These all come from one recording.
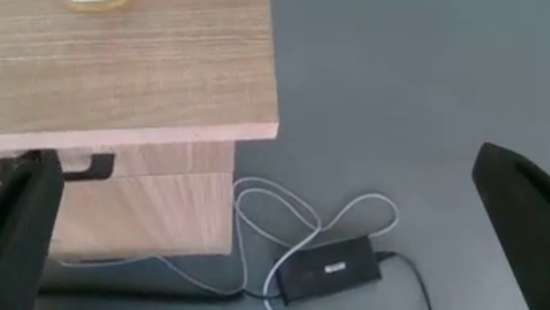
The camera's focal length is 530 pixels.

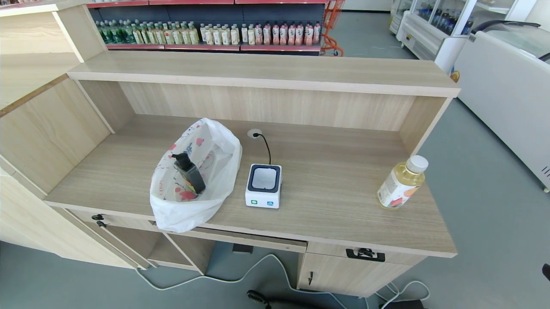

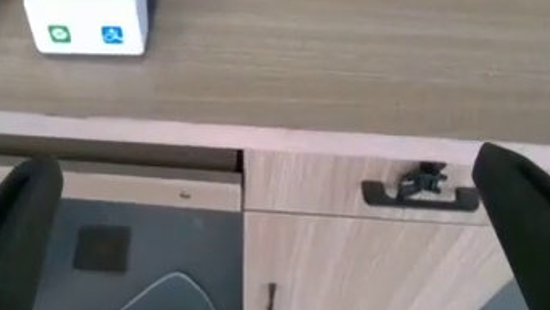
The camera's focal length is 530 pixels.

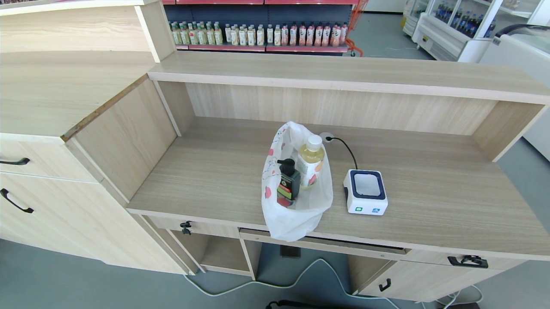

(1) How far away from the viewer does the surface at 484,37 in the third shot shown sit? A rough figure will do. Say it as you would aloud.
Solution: Forty-nine centimetres.
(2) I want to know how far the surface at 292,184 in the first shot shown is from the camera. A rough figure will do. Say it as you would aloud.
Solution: One hundred seventeen centimetres.
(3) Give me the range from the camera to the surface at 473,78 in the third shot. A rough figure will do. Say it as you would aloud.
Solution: Forty-six centimetres.
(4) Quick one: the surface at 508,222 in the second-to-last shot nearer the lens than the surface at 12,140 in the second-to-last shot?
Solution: Yes.
